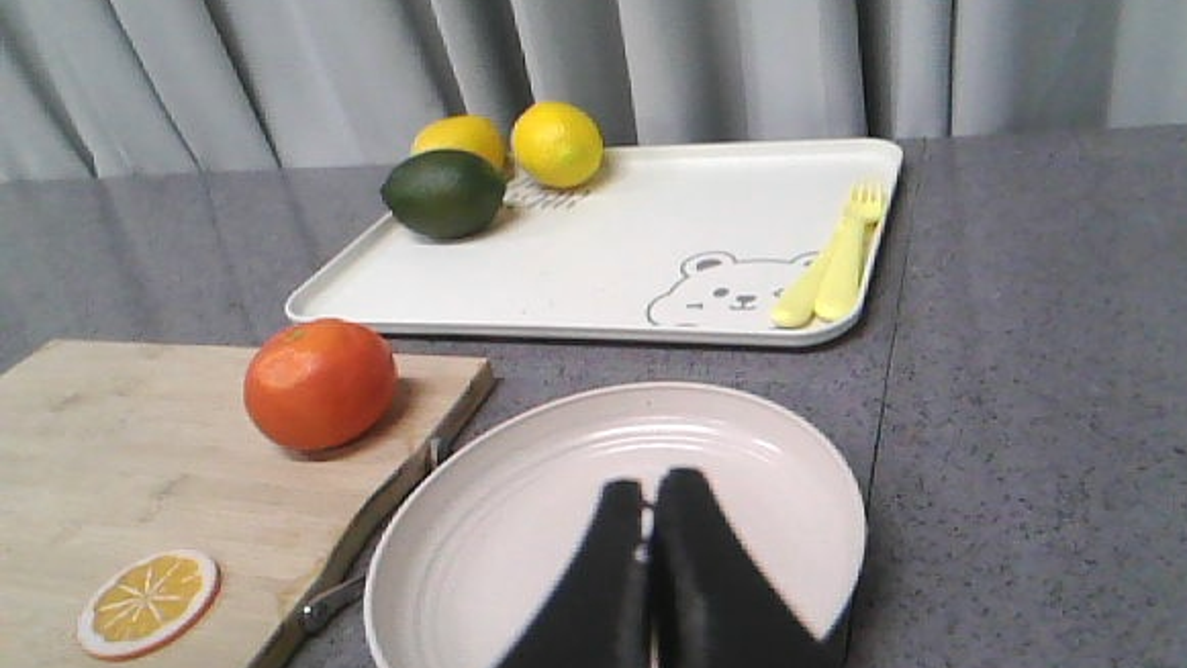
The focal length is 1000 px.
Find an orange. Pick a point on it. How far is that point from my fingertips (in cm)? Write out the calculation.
Where the fingertips would meet: at (673, 550), depth ~ 11.7 cm
Orange: at (319, 380), depth ~ 47.7 cm
Forward = object depth - fingertip depth = 47.7 - 11.7 = 36.0 cm
Right of the fingertips ~ -15.8 cm
Down from the fingertips ~ 1.8 cm
Total distance = sqrt(forward**2 + right**2 + down**2) = sqrt(36.0**2 + (-15.8)**2 + 1.8**2) = 39.4 cm
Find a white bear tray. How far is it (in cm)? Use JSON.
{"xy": [683, 242], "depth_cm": 65.9}
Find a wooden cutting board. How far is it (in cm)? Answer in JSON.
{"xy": [133, 456], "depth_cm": 52.7}
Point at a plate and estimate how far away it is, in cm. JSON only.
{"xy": [475, 552], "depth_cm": 43.3}
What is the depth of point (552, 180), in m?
0.75
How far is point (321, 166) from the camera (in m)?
0.94
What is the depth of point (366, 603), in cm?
38.6
